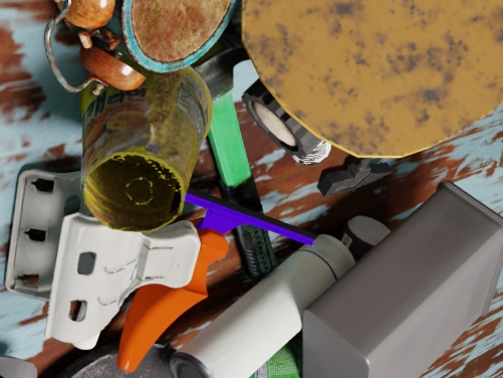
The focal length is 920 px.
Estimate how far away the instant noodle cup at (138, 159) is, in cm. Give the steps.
Endpoints: (151, 72), (150, 230)
Physical size ≈ 11.0 cm
Size in the image = √((151 - 150)² + (230 - 72)²) = 158 px
Distance = focal length · physical size / size in the image = 920 · 11.0 / 158 = 64.1 cm
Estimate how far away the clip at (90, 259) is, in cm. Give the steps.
Endpoints: (7, 259), (197, 258)
Physical size ≈ 14.5 cm
Size in the image = √((197 - 7)² + (259 - 258)²) = 190 px
Distance = focal length · physical size / size in the image = 920 · 14.5 / 190 = 70.2 cm
